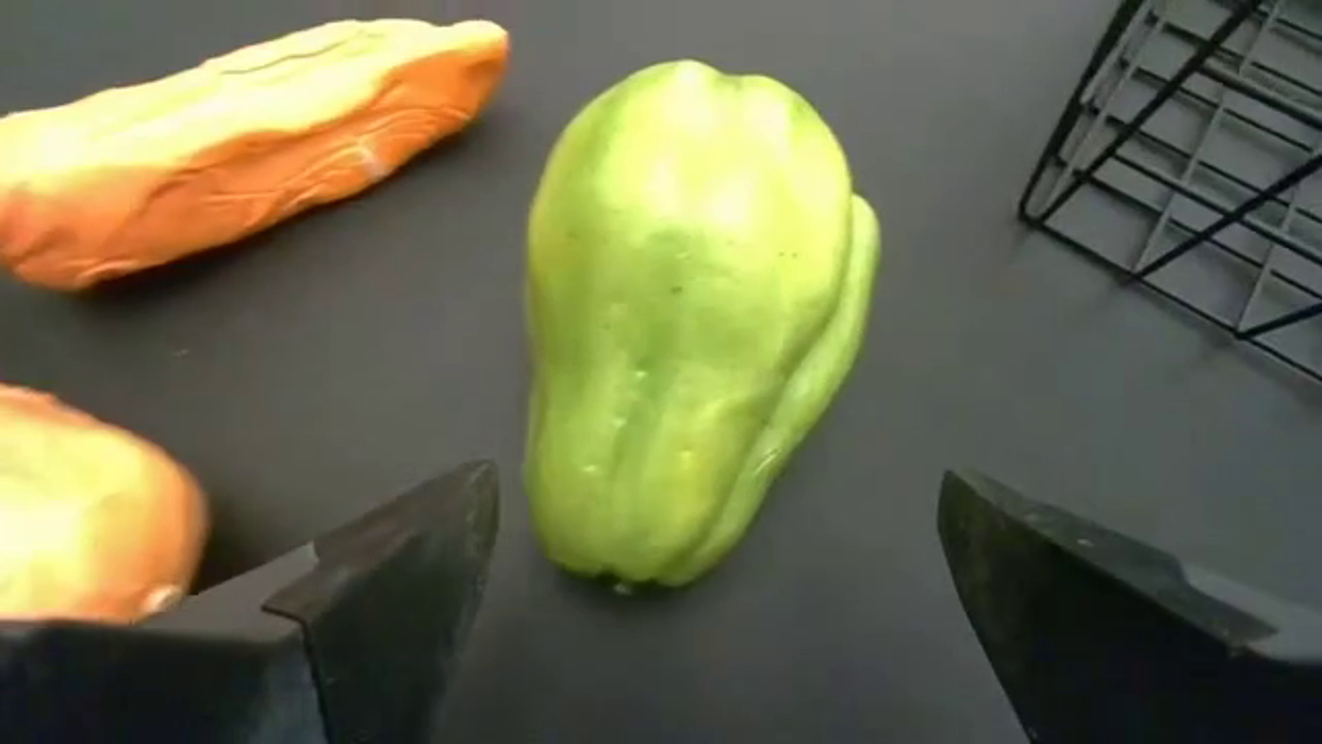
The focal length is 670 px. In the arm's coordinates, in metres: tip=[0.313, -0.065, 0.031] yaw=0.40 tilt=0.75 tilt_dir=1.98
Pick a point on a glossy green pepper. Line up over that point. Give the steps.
Glossy green pepper: pixel (693, 321)
Where the gripper would land: (727, 500)
Offset right in the picture: about -0.006 m
Offset up in the picture: about 0.026 m
Picture right, in the arm's axes = (cos(yaw), sin(yaw)) = (cos(0.40), sin(0.40)) = (0.921, 0.389)
Picture up, in the arm's axes = (-sin(yaw), cos(yaw)) = (-0.389, 0.921)
Move = offset right * picture right + offset up * picture up = -0.006 * (0.921, 0.389) + 0.026 * (-0.389, 0.921) = (-0.016, 0.022) m
Goal = tip + move = (0.313, -0.065) + (-0.016, 0.022) = (0.297, -0.043) m
Length of the move = sqrt((-0.016)^2 + 0.022^2) = 0.027 m
Lined up already (within 0.02 m)? 0.027 >= 0.02, so no
